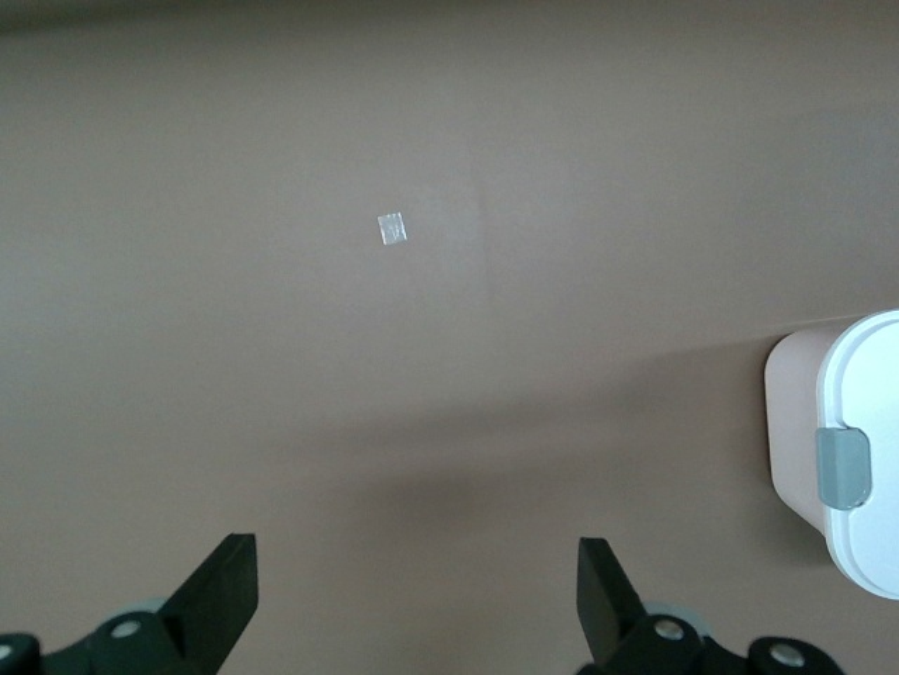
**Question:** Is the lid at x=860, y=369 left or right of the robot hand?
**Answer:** Right

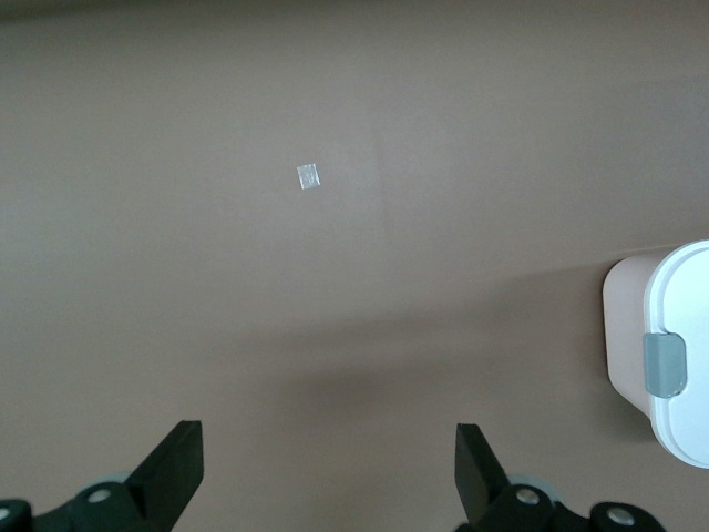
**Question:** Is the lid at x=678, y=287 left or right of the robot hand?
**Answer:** Right

